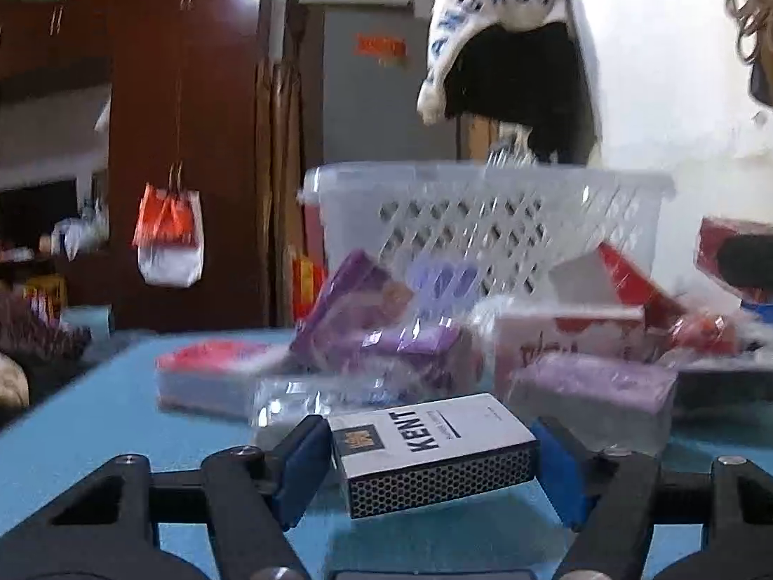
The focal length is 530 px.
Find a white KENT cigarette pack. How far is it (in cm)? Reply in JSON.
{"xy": [430, 456], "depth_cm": 12.8}
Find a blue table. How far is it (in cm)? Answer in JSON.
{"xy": [149, 407], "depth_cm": 26.8}
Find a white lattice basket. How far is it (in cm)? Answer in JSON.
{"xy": [486, 223], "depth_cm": 34.6}
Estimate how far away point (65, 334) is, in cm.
130.0
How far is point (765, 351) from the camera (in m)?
0.225
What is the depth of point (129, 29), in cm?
206.7
